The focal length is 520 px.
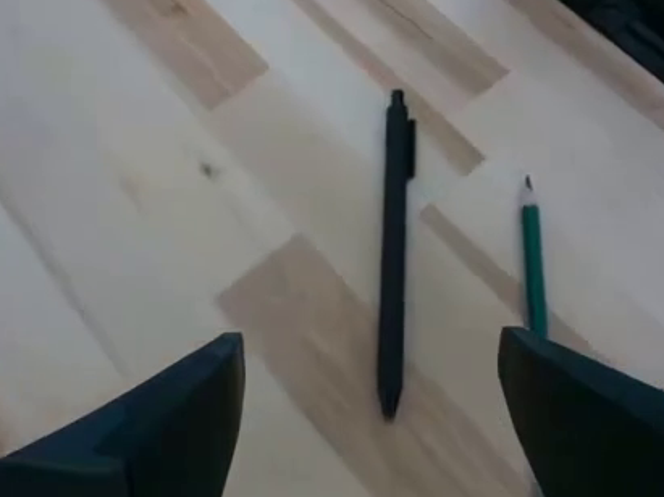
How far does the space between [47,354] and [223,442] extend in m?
0.144

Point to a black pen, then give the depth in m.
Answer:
(396,257), 0.216 m

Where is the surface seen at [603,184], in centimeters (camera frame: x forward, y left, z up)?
(23.5, -12.0, 2.8)

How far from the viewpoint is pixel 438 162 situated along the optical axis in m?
0.236

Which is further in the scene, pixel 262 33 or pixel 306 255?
pixel 262 33

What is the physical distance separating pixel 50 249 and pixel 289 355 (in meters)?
0.110

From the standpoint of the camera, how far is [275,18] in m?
0.264

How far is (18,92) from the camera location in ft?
0.799

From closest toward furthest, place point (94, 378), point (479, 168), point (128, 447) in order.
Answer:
point (128, 447)
point (94, 378)
point (479, 168)

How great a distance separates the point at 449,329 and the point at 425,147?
3.30 inches

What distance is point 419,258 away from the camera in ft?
0.718

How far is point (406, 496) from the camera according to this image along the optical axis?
18.6 centimetres

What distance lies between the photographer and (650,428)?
65mm

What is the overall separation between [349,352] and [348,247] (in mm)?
44

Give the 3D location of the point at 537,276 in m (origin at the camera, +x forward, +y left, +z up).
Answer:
(0.215, -0.084, -0.012)

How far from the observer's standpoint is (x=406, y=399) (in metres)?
0.198

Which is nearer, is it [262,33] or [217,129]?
[217,129]

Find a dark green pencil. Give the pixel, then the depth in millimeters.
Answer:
(535,281), 215 millimeters

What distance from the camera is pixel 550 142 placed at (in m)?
0.242
